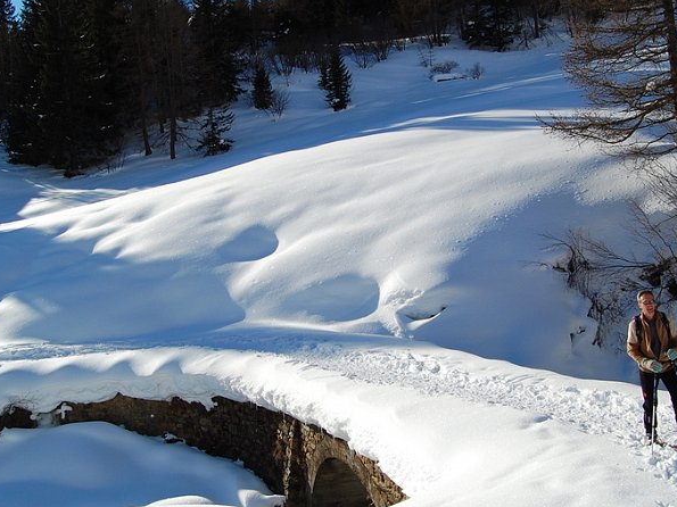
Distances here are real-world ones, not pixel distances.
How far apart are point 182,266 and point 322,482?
310 inches

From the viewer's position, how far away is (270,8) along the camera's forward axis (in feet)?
171

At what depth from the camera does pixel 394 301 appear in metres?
13.0

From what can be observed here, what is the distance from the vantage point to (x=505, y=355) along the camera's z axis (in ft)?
38.3

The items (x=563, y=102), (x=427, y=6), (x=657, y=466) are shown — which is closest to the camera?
(x=657, y=466)

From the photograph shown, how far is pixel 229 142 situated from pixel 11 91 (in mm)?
14874

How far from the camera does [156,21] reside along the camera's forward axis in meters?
32.7

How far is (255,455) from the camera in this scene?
10906 mm

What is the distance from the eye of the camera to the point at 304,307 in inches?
540

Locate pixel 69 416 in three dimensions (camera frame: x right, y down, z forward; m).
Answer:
(-4.83, 2.94, 12.04)

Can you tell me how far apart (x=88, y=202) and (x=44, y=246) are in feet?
22.5

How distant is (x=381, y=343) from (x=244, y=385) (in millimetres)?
2533

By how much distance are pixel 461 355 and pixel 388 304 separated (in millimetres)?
2676

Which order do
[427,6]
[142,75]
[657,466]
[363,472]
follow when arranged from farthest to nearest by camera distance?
[427,6] → [142,75] → [363,472] → [657,466]

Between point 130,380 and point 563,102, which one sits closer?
point 130,380

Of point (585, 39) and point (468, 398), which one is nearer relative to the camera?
point (468, 398)

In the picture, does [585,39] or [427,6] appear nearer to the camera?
[585,39]

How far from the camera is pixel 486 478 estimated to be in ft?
18.9

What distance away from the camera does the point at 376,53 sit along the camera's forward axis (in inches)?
1792

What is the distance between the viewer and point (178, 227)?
17.6 meters

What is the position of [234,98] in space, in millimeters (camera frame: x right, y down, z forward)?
(-6114, -9219, 38308)

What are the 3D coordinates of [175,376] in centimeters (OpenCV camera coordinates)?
(-285, 217, 1161)

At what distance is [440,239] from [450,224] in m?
0.58
